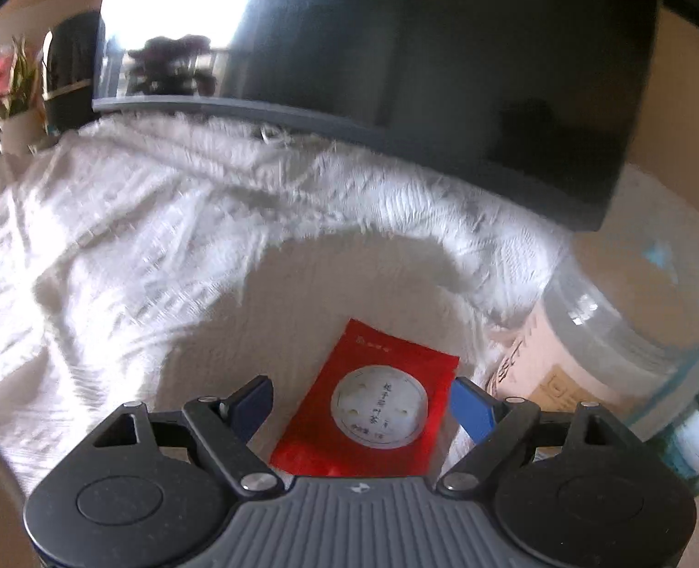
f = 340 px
**What's the camera depth reading for the spot at column 359, row 22, in cm? Leave out the unit.**
18.0

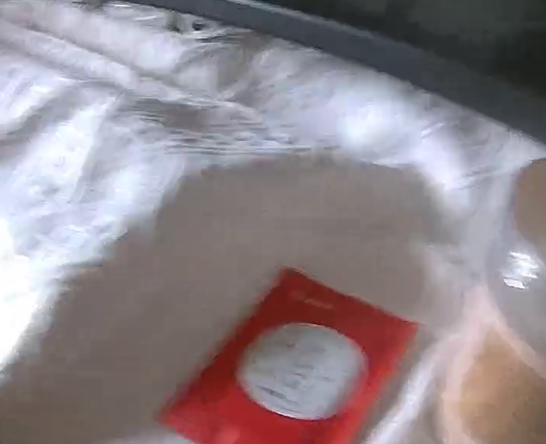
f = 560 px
**What's the camera depth reading for the spot at column 281, row 371, in cm? Leave out the unit.**
22.8

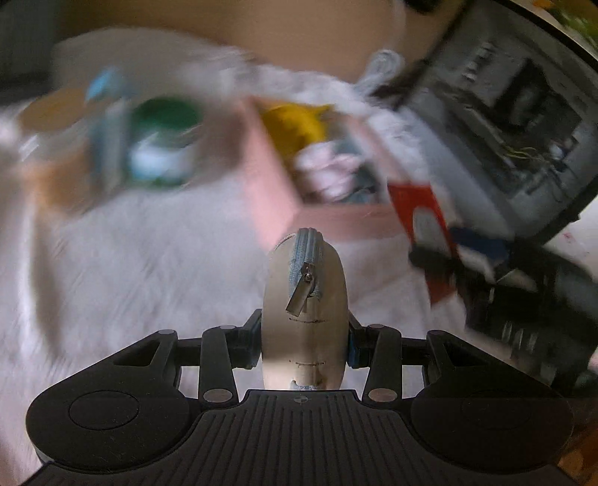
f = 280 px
**What's the camera depth reading for the spot at column 330, row 156, in cm? Leave out the unit.**
28.8

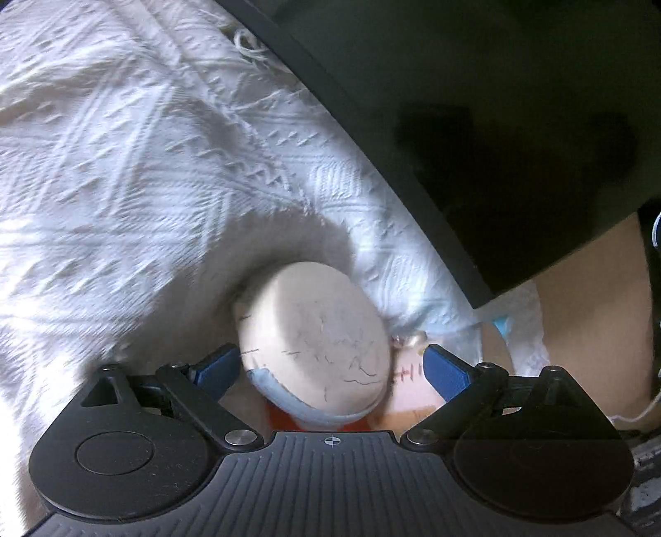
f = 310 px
**What's the camera depth reading for the spot at column 337, row 316, in cm? Leave out the unit.**
17.0

